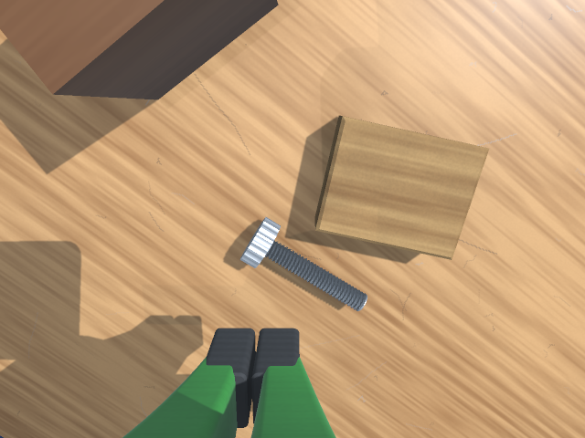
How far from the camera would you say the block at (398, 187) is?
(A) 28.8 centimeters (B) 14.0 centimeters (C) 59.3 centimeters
B
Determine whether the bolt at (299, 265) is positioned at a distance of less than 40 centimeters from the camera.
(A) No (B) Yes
B
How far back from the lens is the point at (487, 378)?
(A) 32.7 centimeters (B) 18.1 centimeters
B
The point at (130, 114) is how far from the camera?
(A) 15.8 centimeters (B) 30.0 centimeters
A
